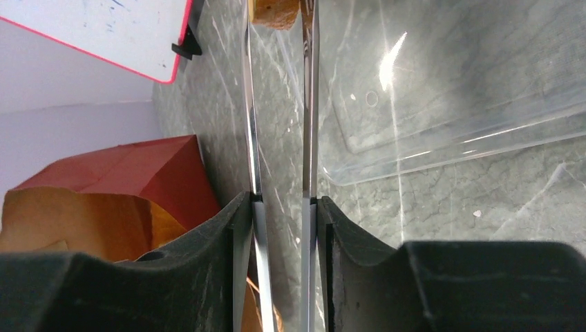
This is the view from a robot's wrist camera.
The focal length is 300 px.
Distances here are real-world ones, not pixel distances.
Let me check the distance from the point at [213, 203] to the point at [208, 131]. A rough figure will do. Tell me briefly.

About 121 millimetres apart.

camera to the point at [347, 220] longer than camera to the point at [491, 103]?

nope

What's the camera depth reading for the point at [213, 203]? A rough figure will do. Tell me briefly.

448 millimetres or so.

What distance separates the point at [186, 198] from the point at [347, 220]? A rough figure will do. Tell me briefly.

Roughly 307 millimetres.

